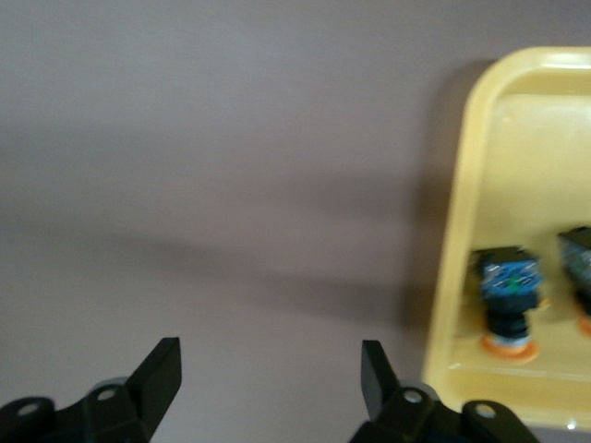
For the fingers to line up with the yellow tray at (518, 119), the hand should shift 15.8 cm right.
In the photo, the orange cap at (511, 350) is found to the right of the gripper.
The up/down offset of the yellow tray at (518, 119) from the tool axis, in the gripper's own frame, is 11.9 cm up.
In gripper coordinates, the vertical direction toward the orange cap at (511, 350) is down.
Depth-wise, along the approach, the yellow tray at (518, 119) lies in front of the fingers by 8.4 cm.
